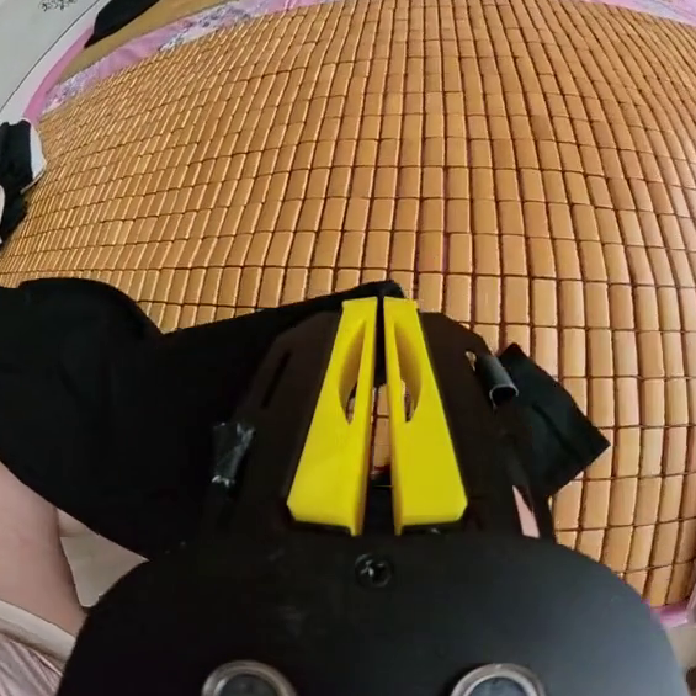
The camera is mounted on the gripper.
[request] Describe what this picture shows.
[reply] A black gripper with yellow fingers is held over a dark piece of fabric lying on a mat of small brown tiles with a pink edge.
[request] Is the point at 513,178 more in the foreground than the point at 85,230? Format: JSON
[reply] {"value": true}
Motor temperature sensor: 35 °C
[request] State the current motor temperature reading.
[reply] The motor temperature is 35 °C.
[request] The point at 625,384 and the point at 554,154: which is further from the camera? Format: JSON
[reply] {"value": "point at 554,154"}
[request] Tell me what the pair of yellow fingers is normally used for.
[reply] They are used for gripping and picking up objects.
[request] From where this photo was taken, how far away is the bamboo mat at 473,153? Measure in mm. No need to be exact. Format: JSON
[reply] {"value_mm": 307}
